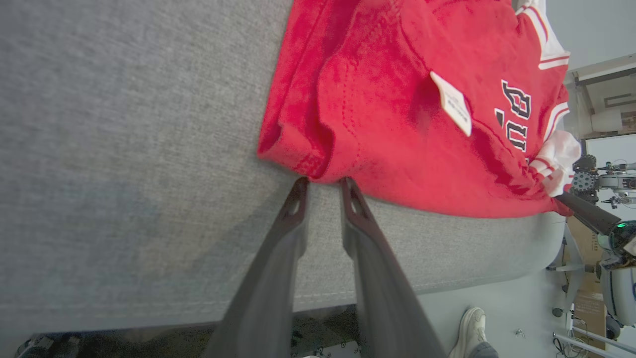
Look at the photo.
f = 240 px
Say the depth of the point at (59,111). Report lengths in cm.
6.8 cm
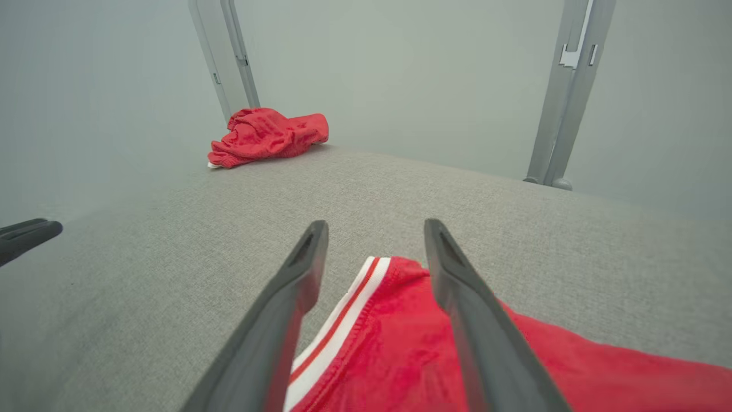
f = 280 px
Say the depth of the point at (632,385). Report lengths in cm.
11.3 cm
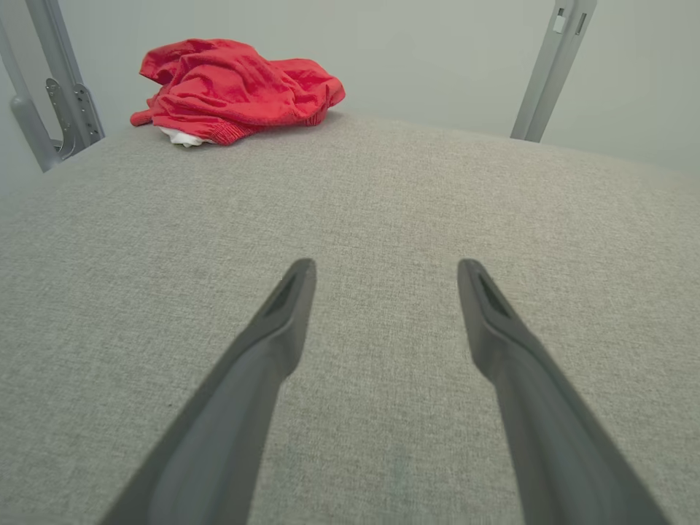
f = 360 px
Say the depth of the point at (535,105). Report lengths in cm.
68.2 cm
